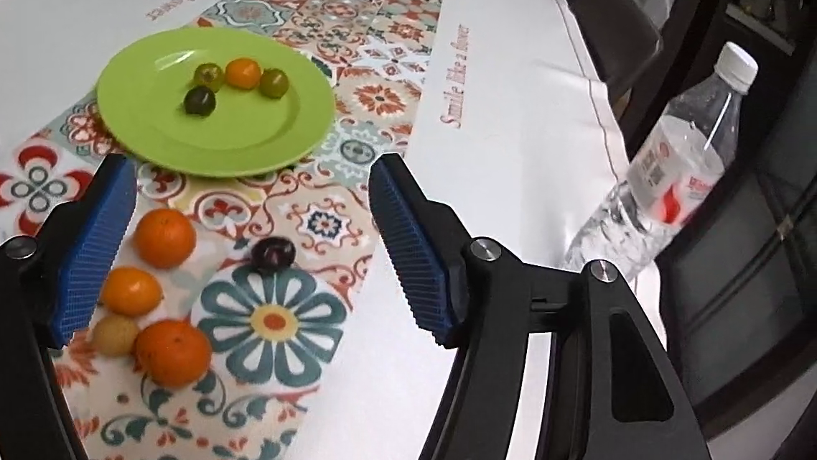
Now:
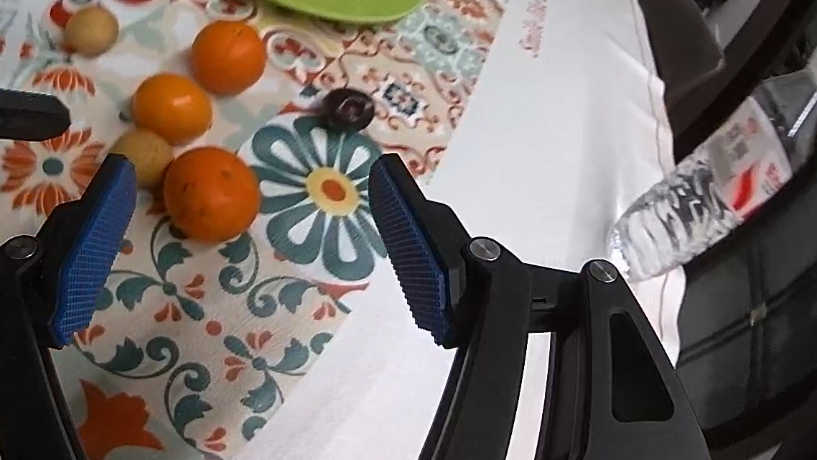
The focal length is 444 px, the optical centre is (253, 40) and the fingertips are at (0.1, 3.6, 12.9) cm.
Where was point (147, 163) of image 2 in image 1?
[119, 340]
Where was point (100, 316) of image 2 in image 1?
[118, 448]
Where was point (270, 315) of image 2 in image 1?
[243, 425]
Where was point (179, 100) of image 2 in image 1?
[133, 286]
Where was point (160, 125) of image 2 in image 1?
[124, 308]
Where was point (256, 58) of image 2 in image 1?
[187, 237]
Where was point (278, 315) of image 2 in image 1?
[249, 424]
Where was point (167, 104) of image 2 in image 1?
[126, 290]
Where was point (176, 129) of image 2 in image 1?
[137, 308]
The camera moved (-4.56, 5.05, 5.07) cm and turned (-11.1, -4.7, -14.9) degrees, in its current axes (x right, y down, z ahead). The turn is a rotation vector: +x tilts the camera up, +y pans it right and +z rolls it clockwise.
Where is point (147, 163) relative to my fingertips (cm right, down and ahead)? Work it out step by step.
In image 1: (119, 340)
Lens distortion: too large to triangulate
Estimated depth ≈ 17.5 cm
Right of the camera ≈ -4.4 cm
Down from the camera ≈ 5.1 cm
Offset = (right, down, depth) − fingertips = (-4.4, 5.1, 17.5) − (0.1, 3.6, 12.9) = (-4.5, 1.5, 4.6) cm
Would closing now pinch that exact spot? no
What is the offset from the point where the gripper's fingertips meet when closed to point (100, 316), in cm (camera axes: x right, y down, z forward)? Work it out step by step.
In image 1: (118, 448)
Lens distortion: too large to triangulate
Estimated depth ≈ 14.1 cm
Right of the camera ≈ -5.9 cm
Down from the camera ≈ 10.8 cm
Offset = (right, down, depth) − fingertips = (-5.9, 10.8, 14.1) − (0.1, 3.6, 12.9) = (-6.0, 7.2, 1.2) cm
Would closing now pinch that exact spot? no
